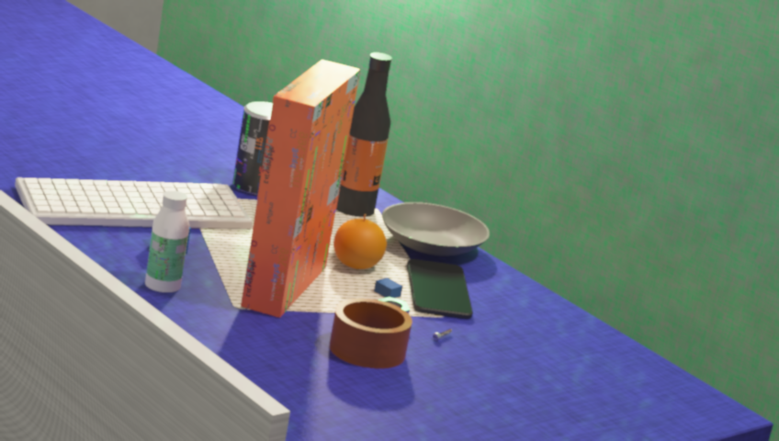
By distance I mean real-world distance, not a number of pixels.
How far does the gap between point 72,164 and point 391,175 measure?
658mm

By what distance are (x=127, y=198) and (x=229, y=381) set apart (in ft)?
2.77

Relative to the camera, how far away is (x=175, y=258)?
7.722 feet

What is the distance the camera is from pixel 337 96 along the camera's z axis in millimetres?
2344

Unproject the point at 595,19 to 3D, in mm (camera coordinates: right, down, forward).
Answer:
(302, -294, 2794)

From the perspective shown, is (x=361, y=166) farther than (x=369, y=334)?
Yes

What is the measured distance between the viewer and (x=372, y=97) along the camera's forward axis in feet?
8.73

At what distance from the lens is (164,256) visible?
2.35 meters

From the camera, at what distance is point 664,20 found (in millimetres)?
2693

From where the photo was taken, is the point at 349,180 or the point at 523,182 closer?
the point at 349,180

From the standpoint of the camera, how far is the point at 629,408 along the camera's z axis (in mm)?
2288

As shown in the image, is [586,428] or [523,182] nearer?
[586,428]

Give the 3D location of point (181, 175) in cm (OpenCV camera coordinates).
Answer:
(-30.0, -6.6, 274.8)

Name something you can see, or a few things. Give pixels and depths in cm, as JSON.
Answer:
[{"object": "bottle", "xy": [366, 142], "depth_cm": 267.0}]

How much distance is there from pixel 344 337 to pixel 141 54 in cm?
112.2

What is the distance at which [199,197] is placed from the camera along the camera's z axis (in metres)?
2.63

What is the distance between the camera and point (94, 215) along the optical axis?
251.6cm

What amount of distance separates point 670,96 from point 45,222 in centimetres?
89.0
